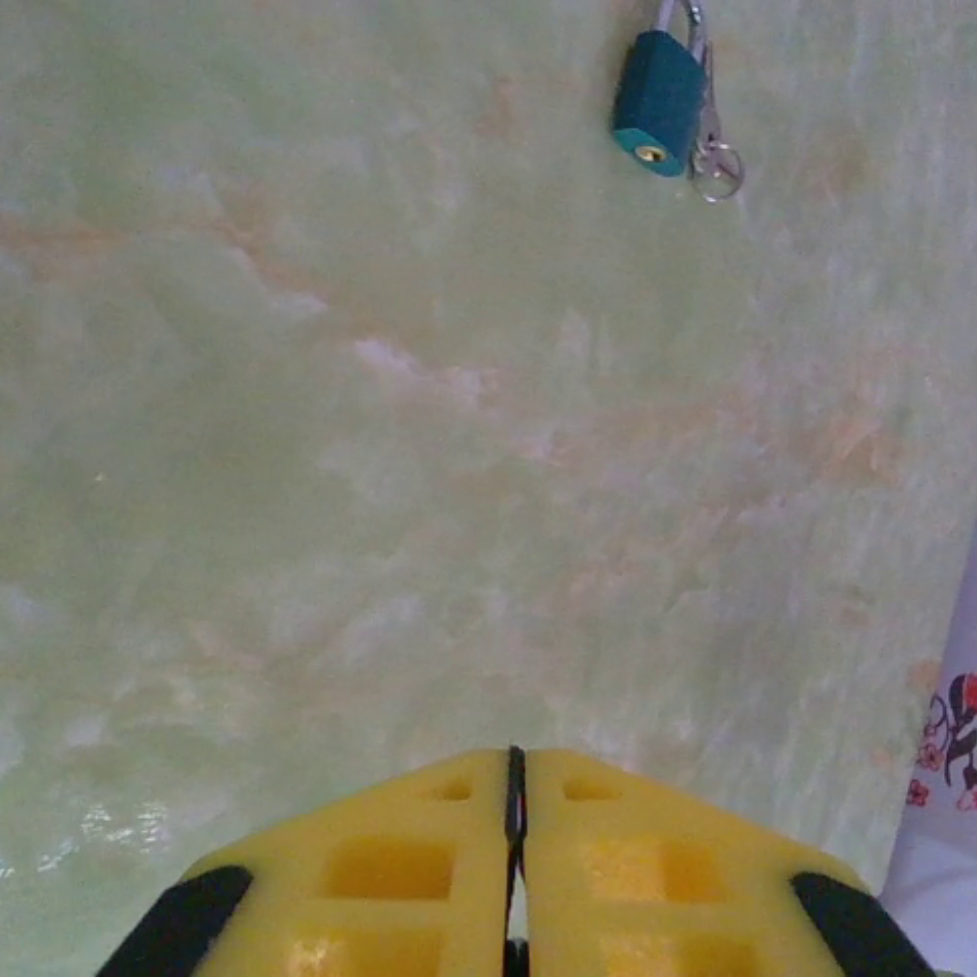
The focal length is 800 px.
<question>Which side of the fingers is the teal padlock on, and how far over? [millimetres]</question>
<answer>right 33 millimeters</answer>
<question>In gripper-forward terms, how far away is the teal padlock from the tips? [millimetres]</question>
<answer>approximately 143 millimeters</answer>
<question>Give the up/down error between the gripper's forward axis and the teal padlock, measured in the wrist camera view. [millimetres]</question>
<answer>up 66 millimeters</answer>
